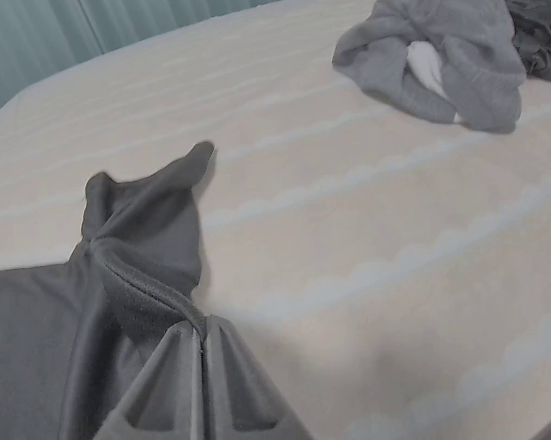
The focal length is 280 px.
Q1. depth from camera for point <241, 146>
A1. 10.2 inches.

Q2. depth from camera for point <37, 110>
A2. 20.2 inches.

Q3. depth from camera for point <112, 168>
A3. 10.4 inches.

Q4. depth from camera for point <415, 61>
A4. 10.2 inches.

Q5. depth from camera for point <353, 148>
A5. 9.4 inches.

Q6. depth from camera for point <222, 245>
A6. 7.4 inches.

